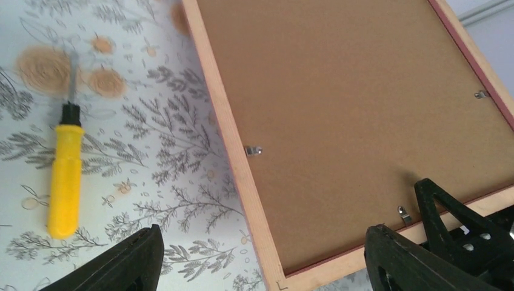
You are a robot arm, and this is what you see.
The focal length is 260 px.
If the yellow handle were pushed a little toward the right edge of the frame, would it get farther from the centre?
no
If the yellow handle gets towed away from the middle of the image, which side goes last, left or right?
right
